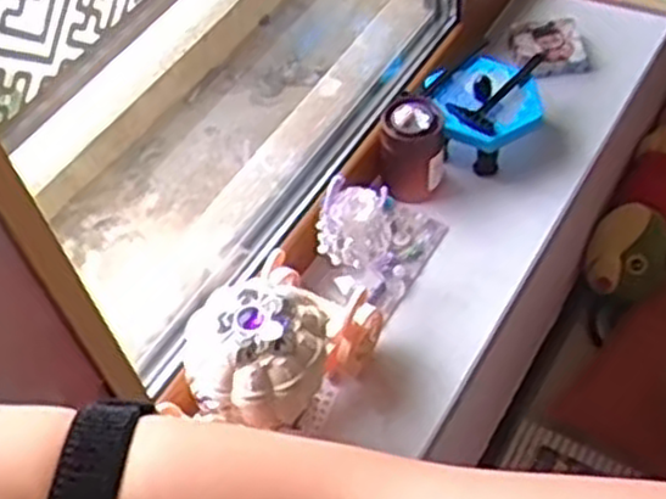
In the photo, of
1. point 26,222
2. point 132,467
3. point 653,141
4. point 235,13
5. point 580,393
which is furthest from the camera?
point 235,13

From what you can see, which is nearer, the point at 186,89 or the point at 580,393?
the point at 580,393

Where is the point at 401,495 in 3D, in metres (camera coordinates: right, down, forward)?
(0.022, 0.080, 0.295)

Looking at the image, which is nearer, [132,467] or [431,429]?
[132,467]

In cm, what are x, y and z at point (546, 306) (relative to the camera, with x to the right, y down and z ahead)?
(35.3, 9.4, 151.3)

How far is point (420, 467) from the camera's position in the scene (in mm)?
309

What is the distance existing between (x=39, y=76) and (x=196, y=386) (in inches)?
51.13

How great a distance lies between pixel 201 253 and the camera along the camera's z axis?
0.892 metres

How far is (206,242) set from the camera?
2.980 ft

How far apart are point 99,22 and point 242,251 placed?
1.214 metres

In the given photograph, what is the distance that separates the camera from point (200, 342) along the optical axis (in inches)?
28.82

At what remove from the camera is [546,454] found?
58.06 inches

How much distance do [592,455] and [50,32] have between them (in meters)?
1.297

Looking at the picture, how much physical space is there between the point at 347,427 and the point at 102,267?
0.890ft

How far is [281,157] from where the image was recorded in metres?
1.006

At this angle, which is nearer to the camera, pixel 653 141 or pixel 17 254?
pixel 17 254

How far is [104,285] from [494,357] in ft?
3.015

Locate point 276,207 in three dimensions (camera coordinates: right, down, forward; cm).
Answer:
(-6.1, -4.6, 99.1)

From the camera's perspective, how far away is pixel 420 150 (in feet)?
3.057

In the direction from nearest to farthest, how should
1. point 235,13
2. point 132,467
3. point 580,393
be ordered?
point 132,467 < point 580,393 < point 235,13

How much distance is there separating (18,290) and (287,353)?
0.920 ft

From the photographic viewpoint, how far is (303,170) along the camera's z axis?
100.4 centimetres

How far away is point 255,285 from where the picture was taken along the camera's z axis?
0.773m
